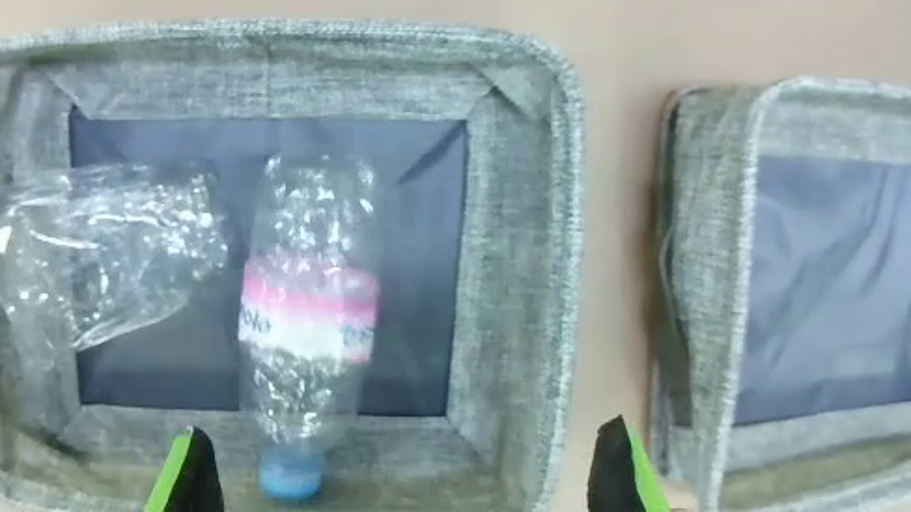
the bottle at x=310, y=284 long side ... 17.0 cm
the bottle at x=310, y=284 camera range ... 30.0 cm
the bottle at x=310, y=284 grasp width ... 6.3 cm
